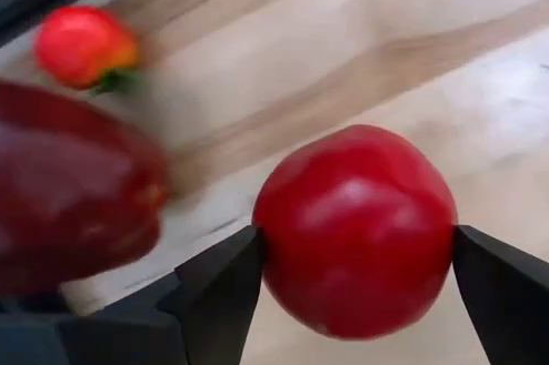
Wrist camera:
### To keep the bright red round fruit at 353,233 from colliding with the dark red apple, which sideways direction in the image should it not be moved, right or left?
A. left
B. right
A.

### If the dark red apple were exchanged with the bright red round fruit at 353,233, would the dark red apple have to travel leftward in the camera's view?
A. yes
B. no
B.

